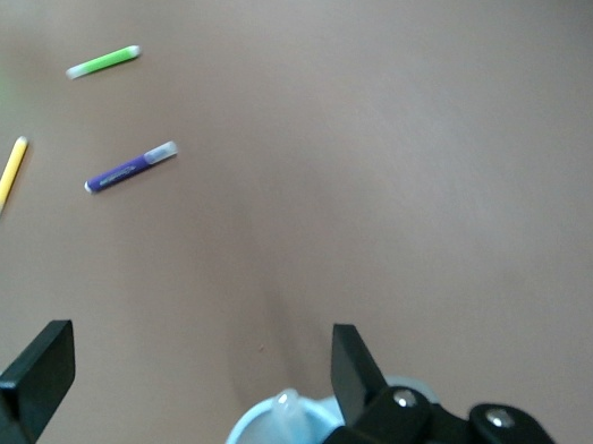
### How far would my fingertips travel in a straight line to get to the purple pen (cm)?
35.4cm.

